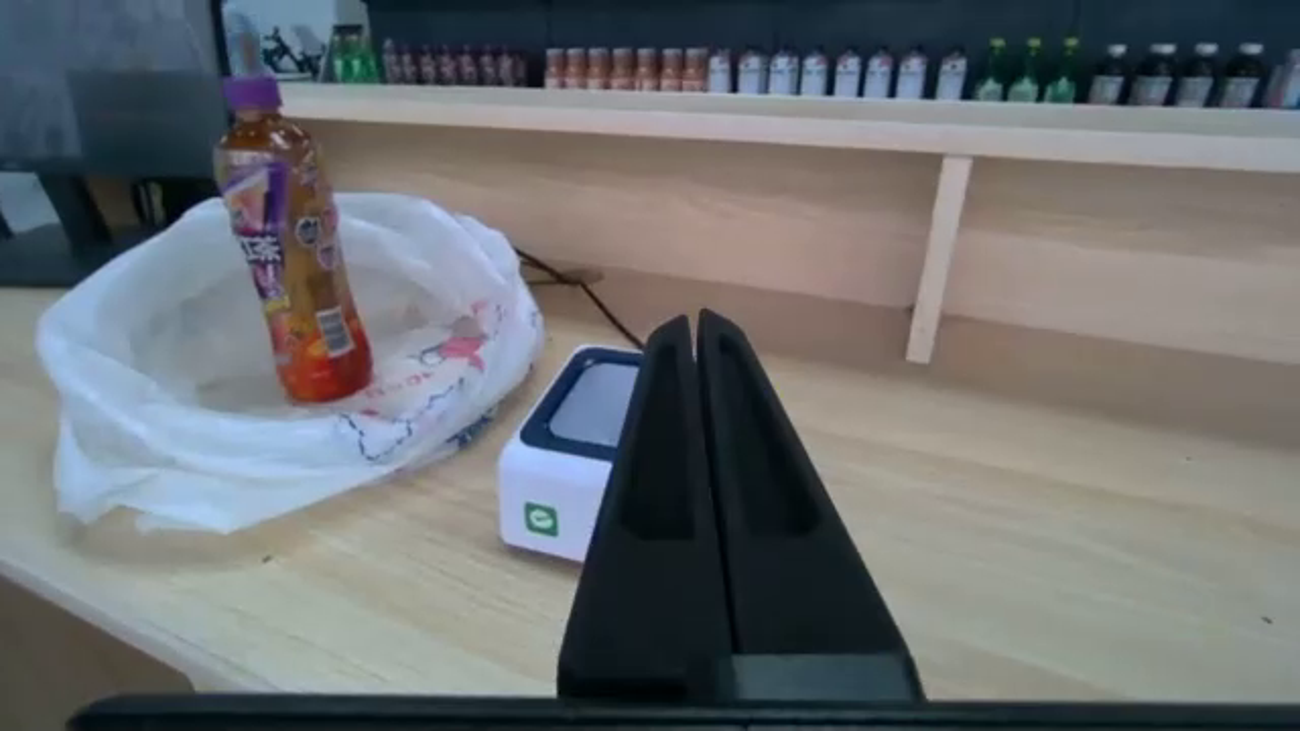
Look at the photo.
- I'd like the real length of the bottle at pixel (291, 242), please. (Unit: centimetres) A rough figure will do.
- 23 cm
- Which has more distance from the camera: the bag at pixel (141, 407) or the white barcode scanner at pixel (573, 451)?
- The bag
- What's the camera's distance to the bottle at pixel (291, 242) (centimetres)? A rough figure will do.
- 44 cm
